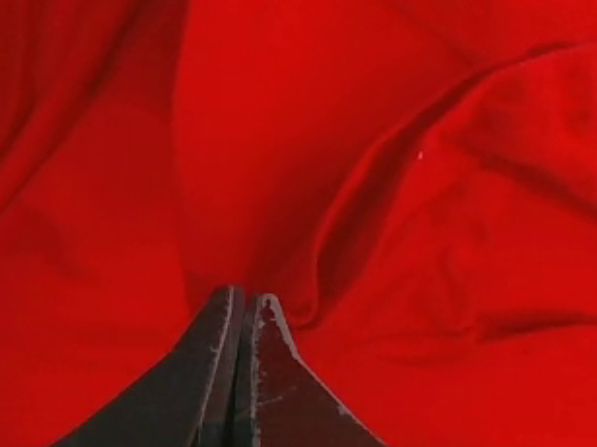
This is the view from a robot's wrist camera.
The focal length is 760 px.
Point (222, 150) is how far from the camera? 11.1 in
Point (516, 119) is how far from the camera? 11.9 in
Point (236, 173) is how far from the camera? 11.2 in
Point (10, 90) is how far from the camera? 10.1 in
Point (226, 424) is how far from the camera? 3.4 in
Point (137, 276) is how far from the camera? 11.0 in
